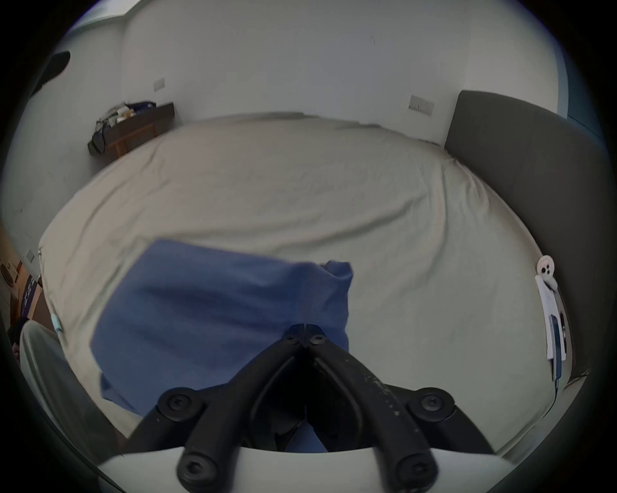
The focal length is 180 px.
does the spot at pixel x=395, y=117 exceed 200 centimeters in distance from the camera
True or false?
False.
